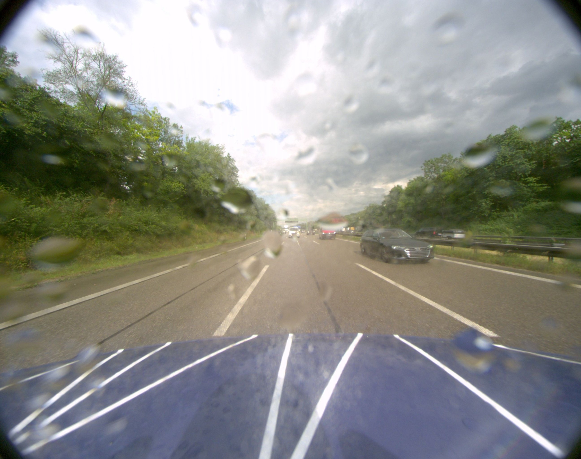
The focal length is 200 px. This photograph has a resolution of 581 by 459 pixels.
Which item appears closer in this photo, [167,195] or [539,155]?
[167,195]

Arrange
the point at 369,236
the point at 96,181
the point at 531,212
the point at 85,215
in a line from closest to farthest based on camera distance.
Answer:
1. the point at 369,236
2. the point at 85,215
3. the point at 96,181
4. the point at 531,212

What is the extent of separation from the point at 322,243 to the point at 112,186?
66.8 feet

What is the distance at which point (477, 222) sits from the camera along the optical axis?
3859 cm

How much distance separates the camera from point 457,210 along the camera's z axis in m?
48.0

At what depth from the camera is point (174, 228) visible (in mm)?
19946

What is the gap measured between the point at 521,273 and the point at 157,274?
13.0 metres

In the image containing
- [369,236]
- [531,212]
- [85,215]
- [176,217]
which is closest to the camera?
[369,236]

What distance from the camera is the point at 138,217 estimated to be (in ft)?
52.3

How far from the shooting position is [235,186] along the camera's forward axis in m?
42.8

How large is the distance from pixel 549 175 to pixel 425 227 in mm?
21706

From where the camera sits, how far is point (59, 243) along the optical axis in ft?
34.7

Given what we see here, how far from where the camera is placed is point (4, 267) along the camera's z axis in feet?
26.3

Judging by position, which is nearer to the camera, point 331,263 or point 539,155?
point 331,263

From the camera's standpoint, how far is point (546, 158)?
33233 millimetres

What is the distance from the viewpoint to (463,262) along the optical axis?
878 cm

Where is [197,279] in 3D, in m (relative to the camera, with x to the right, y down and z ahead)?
(-3.31, 1.69, 7.18)

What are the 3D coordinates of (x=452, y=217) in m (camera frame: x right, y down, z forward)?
(36.45, -3.16, 46.10)

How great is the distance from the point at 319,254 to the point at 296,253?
1.61 metres

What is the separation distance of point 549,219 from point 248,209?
178ft

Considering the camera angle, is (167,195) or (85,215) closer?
(85,215)

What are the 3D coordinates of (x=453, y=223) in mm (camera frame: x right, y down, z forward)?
(35018, -1839, 44155)

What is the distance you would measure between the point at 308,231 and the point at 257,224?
21.5m
